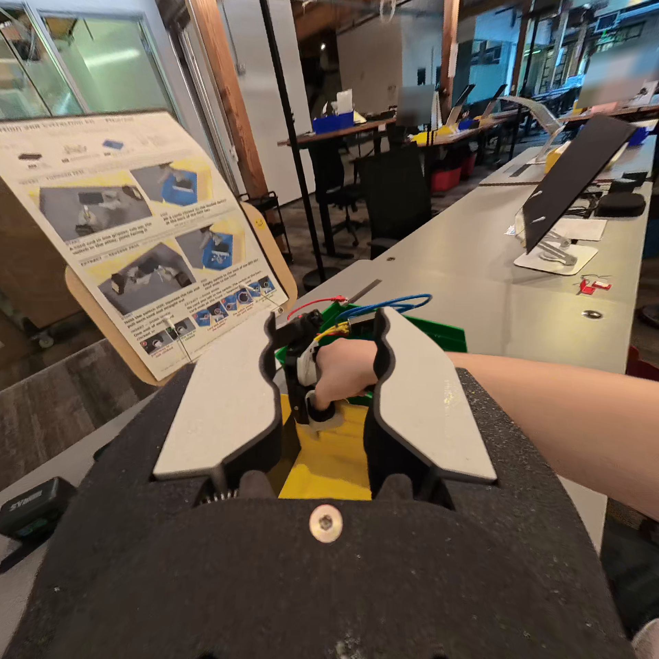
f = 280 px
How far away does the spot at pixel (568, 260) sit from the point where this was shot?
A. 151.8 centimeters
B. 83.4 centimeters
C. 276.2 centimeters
B
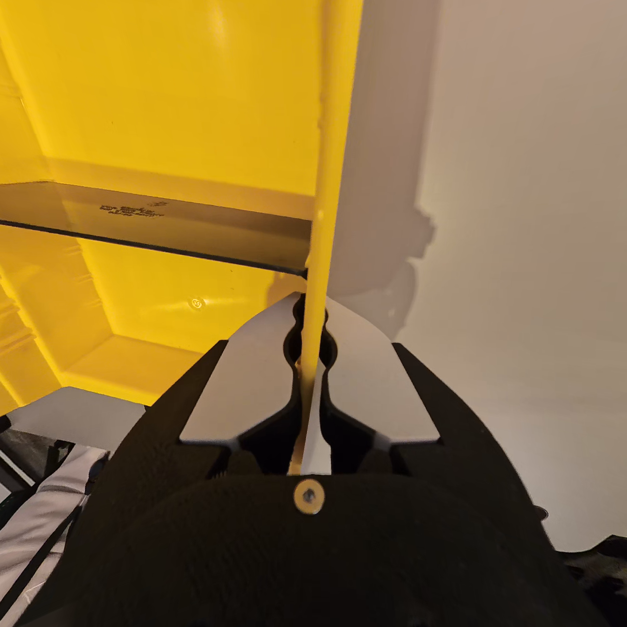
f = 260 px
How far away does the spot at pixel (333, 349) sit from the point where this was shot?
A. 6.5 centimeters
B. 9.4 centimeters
B
